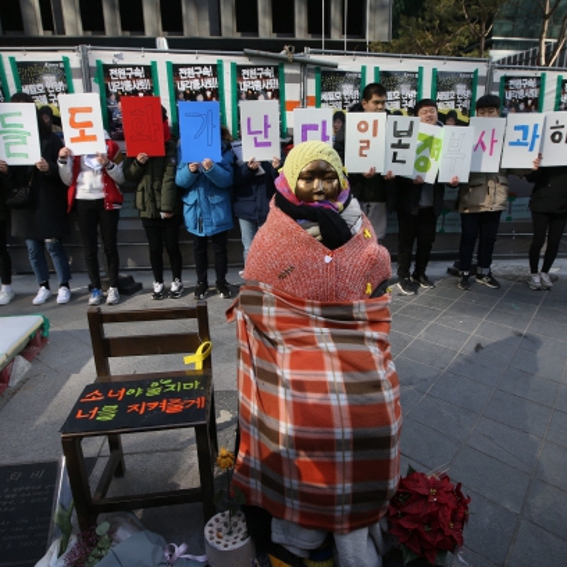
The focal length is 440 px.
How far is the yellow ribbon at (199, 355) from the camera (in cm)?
242.8
